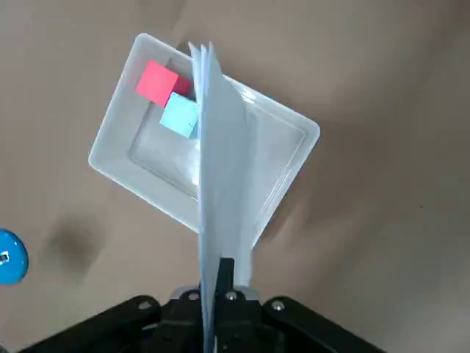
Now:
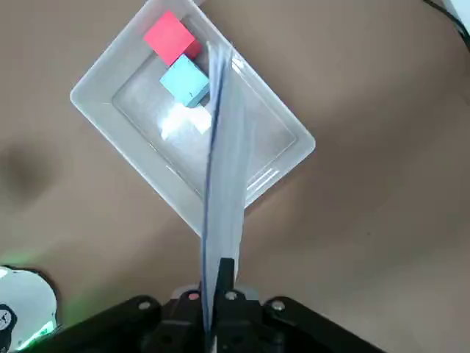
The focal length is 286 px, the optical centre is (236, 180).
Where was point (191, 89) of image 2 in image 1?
[189, 120]
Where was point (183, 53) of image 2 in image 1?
[172, 91]
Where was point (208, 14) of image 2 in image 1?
[188, 52]
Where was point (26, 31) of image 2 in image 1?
[50, 124]
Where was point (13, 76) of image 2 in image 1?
[48, 163]
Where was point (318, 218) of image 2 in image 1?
[358, 207]
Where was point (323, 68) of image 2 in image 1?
[308, 58]
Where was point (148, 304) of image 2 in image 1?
on the gripper
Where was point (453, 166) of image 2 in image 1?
out of view
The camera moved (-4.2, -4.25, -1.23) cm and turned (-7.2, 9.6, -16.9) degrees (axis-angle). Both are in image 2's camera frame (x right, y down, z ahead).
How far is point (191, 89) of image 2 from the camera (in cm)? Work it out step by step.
Match in image 1: (189, 120)
Lens distortion: small
Corrected for the turn = (189, 120) rotated by (7.2, -9.6, 16.9) degrees = (163, 59)
Parallax in y = 59 − 89 = -30 px
Pixels from centre = 59 − 180 = -121 px
Depth = (focal length × move down − pixels from centre × move ahead) ÷ parallax = (286 × (-4.25) − (-121) × (-1.23)) ÷ (-30) = (-1215.5 − 148.83) ÷ (-30) = -1364.33 ÷ (-30) = 45.5 cm
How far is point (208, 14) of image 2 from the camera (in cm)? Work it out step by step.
Match in image 1: (188, 52)
Lens distortion: small
Corrected for the turn = (188, 52) rotated by (7.2, -9.6, 16.9) degrees = (182, -16)
Parallax in y = -16 − 14 = -30 px
Pixels from centre = -16 − 180 = -196 px
Depth = (focal length × move down − pixels from centre × move ahead) ÷ parallax = (286 × (-4.25) − (-196) × (-1.23)) ÷ (-30) = (-1215.5 − 241.08) ÷ (-30) = -1456.58 ÷ (-30) = 48.6 cm
